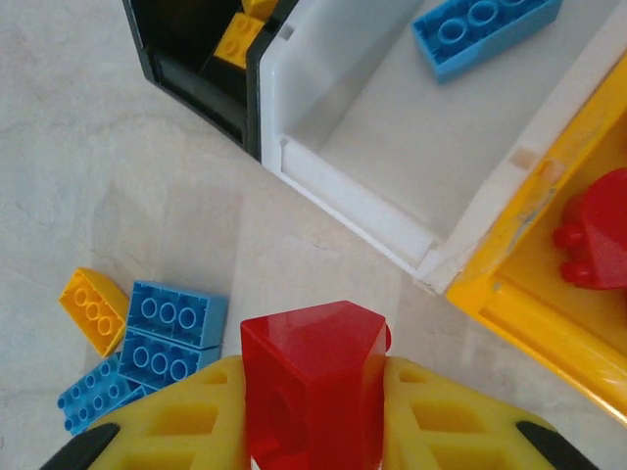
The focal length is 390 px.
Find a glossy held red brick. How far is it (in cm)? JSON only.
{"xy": [312, 358], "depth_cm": 7.5}
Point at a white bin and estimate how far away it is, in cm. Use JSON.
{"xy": [353, 205], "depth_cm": 19.0}
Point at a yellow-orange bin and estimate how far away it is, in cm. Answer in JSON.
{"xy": [529, 308], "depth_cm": 15.2}
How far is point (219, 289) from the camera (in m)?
0.26
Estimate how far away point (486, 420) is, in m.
0.06
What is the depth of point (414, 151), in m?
0.22
